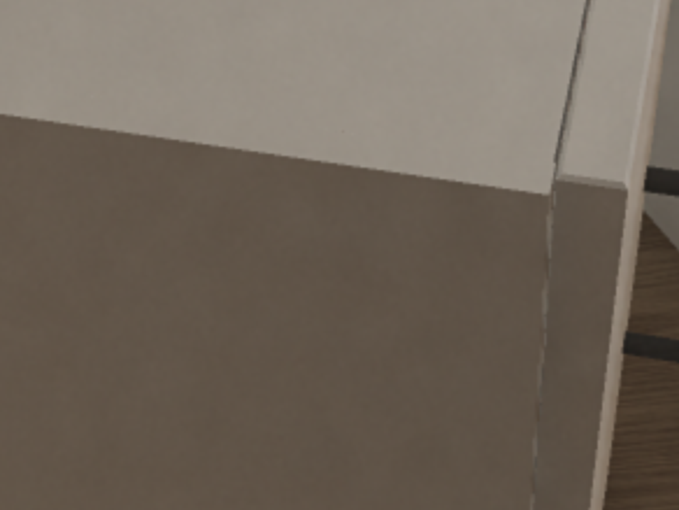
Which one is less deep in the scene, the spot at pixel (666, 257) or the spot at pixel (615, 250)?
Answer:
The spot at pixel (615, 250) is closer.
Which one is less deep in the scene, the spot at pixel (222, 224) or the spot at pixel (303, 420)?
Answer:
The spot at pixel (222, 224) is closer.
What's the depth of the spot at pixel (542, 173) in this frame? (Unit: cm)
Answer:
Around 34.5 cm.
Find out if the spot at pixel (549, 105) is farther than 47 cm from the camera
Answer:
No
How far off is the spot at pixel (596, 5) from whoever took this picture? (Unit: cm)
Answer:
Looks like 37.0 cm.
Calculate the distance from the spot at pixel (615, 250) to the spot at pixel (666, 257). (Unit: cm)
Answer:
Around 48.9 cm.
